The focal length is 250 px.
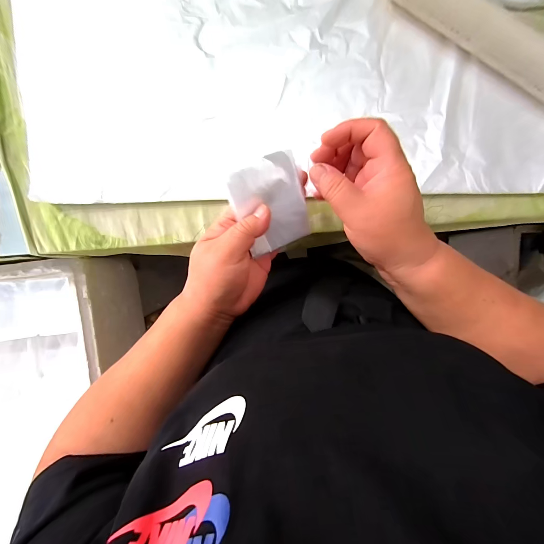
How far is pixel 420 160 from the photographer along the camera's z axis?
30.7 centimetres

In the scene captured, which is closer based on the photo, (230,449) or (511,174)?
(230,449)

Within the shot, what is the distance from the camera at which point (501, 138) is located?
31.0 cm

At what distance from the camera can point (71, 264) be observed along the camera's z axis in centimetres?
35.9

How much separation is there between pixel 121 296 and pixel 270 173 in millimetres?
366

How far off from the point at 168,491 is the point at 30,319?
1.244 feet

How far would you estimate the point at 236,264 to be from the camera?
0.733 feet

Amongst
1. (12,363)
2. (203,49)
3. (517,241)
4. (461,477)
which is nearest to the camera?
(461,477)

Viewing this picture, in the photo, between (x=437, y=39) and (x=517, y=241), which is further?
(x=517, y=241)

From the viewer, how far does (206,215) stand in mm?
310

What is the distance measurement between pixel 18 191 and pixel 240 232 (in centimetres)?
28.1

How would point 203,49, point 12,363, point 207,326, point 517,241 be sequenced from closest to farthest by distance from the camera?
point 207,326 < point 203,49 < point 12,363 < point 517,241

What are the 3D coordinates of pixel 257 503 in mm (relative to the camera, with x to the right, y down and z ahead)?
(-7, 113, 124)

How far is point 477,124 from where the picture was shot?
30.8 cm

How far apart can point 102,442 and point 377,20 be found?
53.2cm

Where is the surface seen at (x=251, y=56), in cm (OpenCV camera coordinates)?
(-2.3, -24.9, 29.3)

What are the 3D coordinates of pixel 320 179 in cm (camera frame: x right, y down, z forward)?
(4.1, -7.9, 21.5)

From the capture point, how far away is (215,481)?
0.133 metres

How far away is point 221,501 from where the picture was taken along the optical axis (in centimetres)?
12.6

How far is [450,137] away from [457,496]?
352 mm

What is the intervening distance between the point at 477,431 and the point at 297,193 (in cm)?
20.5

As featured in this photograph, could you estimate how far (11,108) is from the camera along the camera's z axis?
0.293 m

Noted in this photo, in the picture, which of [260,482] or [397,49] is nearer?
[260,482]
